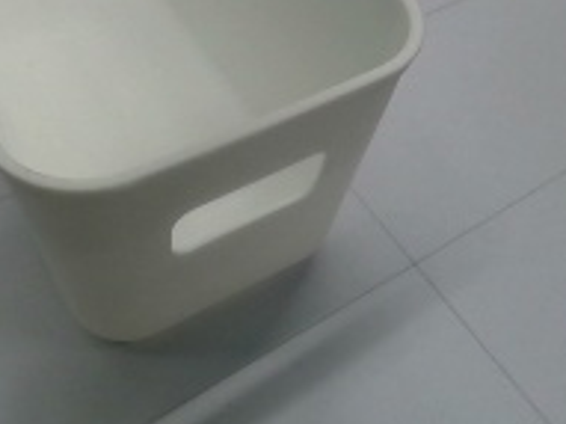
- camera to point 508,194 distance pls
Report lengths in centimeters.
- 24.0 cm.
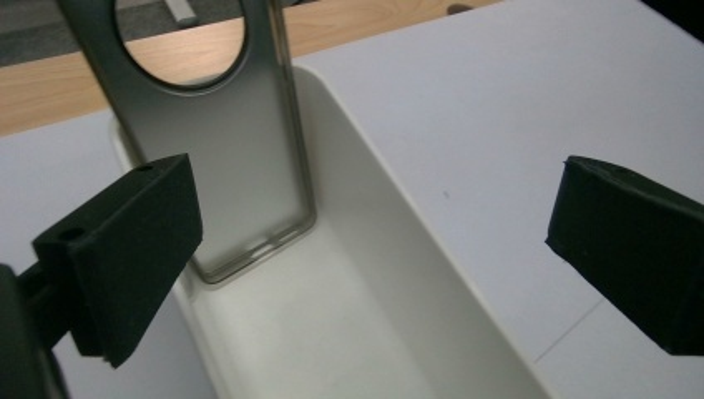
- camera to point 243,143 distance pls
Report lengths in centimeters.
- 18.4 cm.
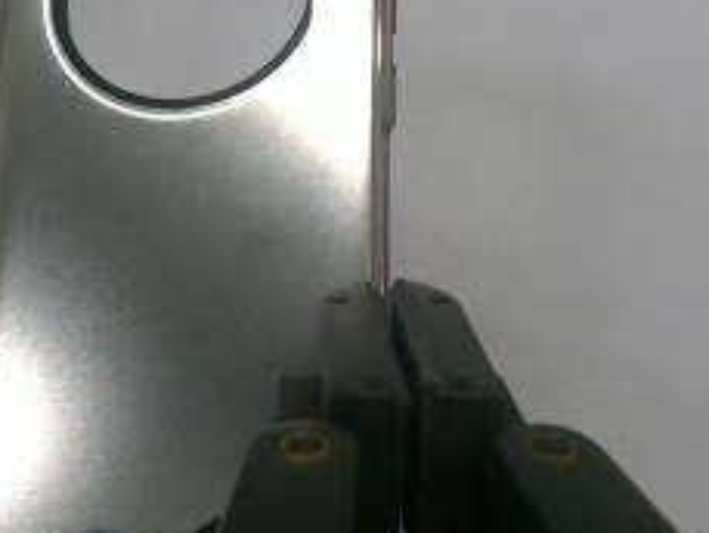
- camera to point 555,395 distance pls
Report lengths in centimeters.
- 18.9 cm.
